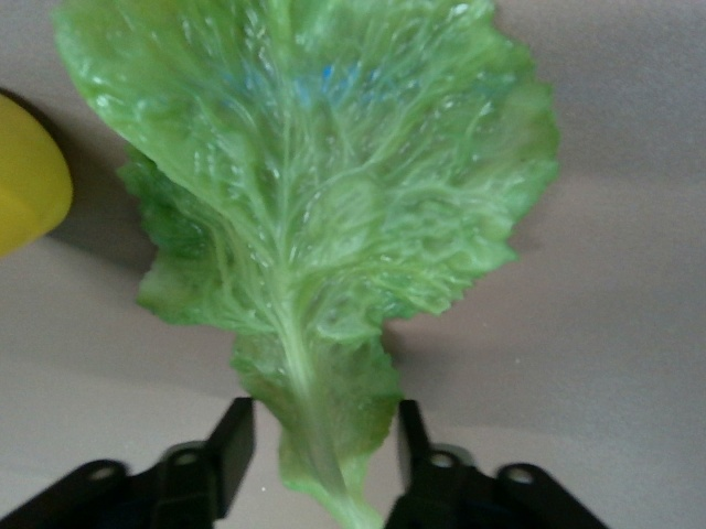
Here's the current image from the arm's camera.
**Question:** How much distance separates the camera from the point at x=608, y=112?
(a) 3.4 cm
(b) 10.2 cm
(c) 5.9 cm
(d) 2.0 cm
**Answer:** b

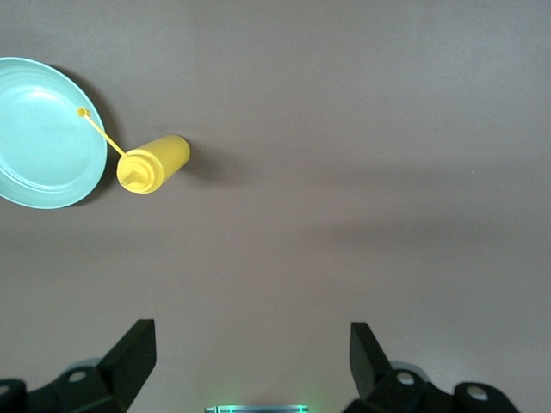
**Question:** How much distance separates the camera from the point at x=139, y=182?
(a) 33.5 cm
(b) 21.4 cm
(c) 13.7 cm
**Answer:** a

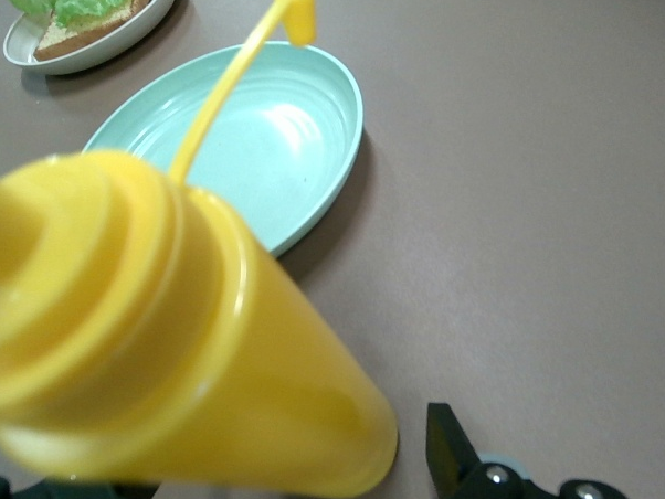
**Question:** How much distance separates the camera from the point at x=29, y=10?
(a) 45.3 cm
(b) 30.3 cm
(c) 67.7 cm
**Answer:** a

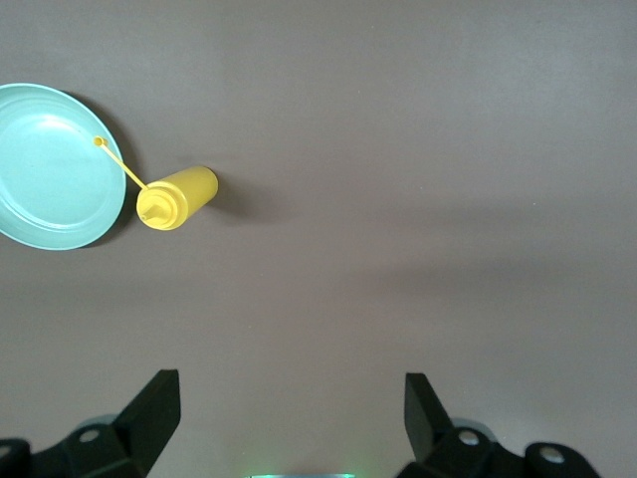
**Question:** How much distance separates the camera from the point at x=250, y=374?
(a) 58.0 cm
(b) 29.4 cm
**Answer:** a

